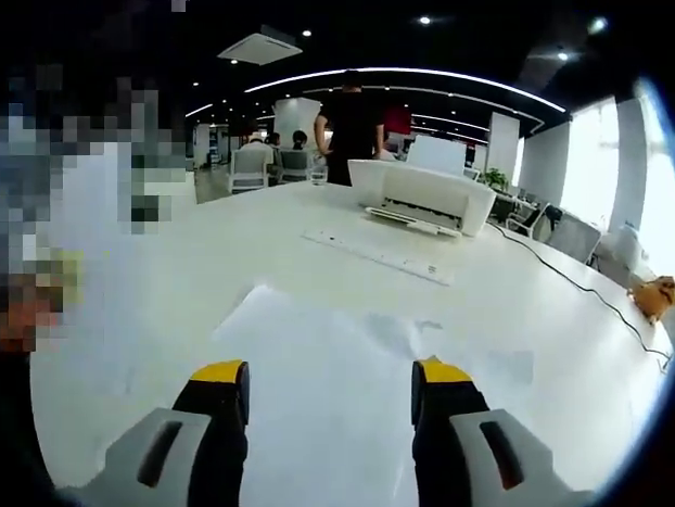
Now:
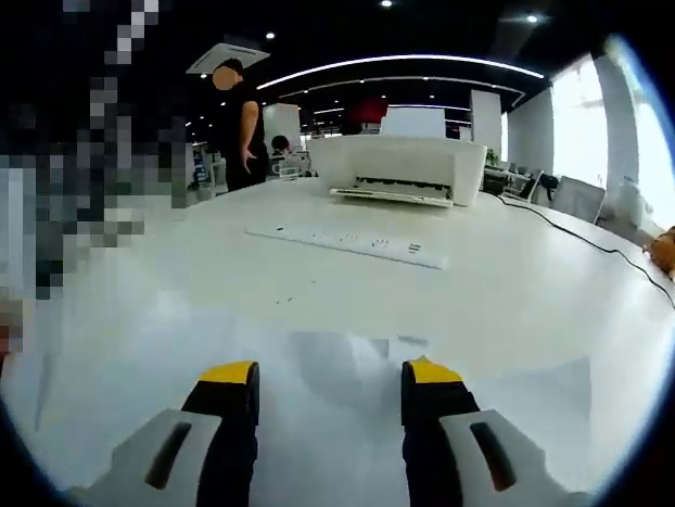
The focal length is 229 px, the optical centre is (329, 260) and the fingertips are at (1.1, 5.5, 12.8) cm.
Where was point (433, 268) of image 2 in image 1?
[442, 285]
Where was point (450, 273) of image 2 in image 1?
[455, 290]
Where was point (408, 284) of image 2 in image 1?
[425, 294]
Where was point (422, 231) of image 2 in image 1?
[434, 253]
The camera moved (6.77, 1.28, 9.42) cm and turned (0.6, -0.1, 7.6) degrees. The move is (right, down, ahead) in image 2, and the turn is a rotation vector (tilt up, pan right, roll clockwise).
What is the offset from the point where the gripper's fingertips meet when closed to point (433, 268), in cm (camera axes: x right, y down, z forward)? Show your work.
Same point in image 1: (442, 285)
Lens distortion: too large to triangulate
Depth by eye ≈ 21.7 cm
Right of the camera ≈ 10.6 cm
Down from the camera ≈ 0.9 cm
From the fingertips = (right, down, depth) - fingertips = (10.6, 0.9, 21.7) - (1.1, 5.5, 12.8) = (9.5, -4.6, 8.9) cm
Is that point where the fingertips would close? no
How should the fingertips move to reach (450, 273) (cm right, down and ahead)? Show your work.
Same point in image 1: (455, 290)
Lens distortion: too large to triangulate
Depth by eye ≈ 20.8 cm
Right of the camera ≈ 12.2 cm
Down from the camera ≈ 1.3 cm
From the fingertips = (right, down, depth) - fingertips = (12.2, 1.3, 20.8) - (1.1, 5.5, 12.8) = (11.1, -4.2, 8.0) cm
Is that point where the fingertips would close? no
